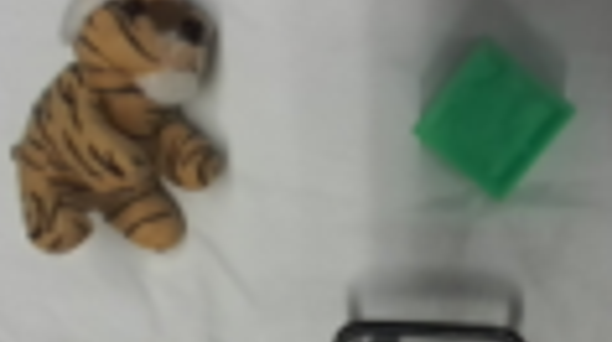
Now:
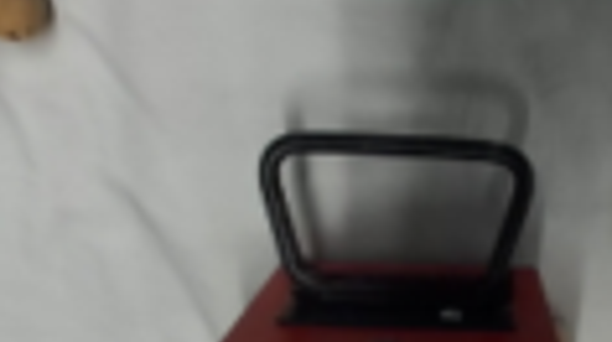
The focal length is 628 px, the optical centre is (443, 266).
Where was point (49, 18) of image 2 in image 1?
[182, 233]
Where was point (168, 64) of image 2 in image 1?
[264, 263]
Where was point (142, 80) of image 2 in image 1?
[245, 274]
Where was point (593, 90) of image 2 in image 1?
[571, 281]
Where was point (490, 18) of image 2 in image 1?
[495, 233]
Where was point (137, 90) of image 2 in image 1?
[240, 281]
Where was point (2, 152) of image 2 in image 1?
[137, 323]
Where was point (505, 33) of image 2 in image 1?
[506, 243]
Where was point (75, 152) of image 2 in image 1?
[190, 323]
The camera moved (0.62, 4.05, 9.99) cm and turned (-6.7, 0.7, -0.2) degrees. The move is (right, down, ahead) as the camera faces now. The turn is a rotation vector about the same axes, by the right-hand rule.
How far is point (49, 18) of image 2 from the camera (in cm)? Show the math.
Match in image 1: (182, 233)
Lens distortion: small
Corrected for the turn = (182, 233) rotated by (6.7, -0.7, 0.2) degrees = (170, 157)
Parallax in y = 157 - 18 = 139 px
Pixels from centre = 157 - 266 = -109 px
Depth = (focal length × move down - pixels from centre × move ahead) / parallax = (628 × 4.05 - (-109) × 9.99) / 139 = (2543.4 - (-1088.91)) / 139 = 3632.31 / 139 = 26.1 cm
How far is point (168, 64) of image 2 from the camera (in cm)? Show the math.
Match in image 1: (264, 263)
Lens distortion: small
Corrected for the turn = (264, 263) rotated by (6.7, -0.7, 0.2) degrees = (254, 188)
Parallax in y = 188 - 64 = 124 px
Pixels from centre = 188 - 266 = -78 px
Depth = (focal length × move down - pixels from centre × move ahead) / parallax = (628 × 4.05 - (-78) × 9.99) / 124 = (2543.4 - (-779.22)) / 124 = 3322.62 / 124 = 26.8 cm
